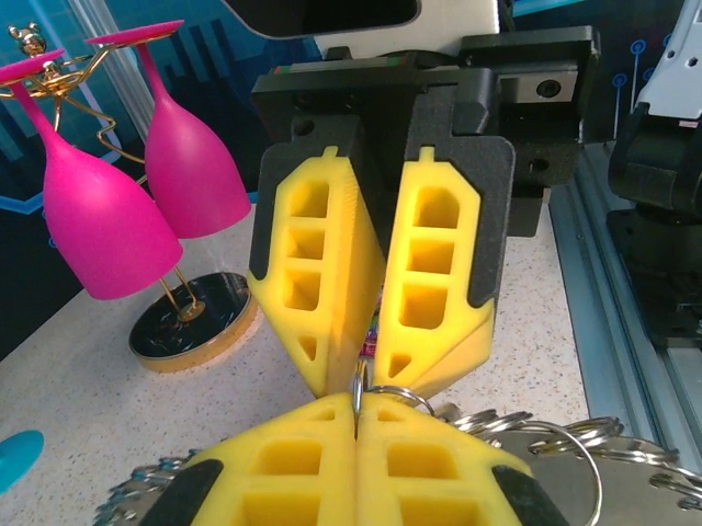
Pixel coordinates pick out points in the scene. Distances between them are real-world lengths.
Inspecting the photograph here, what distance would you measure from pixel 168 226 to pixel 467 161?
324mm

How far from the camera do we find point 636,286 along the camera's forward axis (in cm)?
38.0

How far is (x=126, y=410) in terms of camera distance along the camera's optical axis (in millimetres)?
434

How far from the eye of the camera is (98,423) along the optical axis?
0.428 meters

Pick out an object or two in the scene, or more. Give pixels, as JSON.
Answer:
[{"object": "keyring", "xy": [365, 384]}]

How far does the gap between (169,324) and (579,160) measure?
598mm

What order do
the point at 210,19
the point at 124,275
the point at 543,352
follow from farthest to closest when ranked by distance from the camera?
the point at 210,19
the point at 543,352
the point at 124,275

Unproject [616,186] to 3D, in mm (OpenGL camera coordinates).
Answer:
(221, 63, -351)

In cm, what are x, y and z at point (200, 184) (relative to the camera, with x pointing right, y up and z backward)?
(-13.0, 6.7, -36.7)

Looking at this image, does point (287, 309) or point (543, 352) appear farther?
point (543, 352)

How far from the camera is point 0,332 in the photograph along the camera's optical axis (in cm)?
57.9

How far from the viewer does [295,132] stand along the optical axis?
122 millimetres

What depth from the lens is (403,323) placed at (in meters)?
0.101

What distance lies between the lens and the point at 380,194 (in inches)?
5.58

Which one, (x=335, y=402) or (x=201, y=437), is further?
(x=201, y=437)

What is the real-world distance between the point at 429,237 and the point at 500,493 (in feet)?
0.184

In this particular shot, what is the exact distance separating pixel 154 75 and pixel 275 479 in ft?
1.208

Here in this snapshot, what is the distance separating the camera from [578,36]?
0.104m
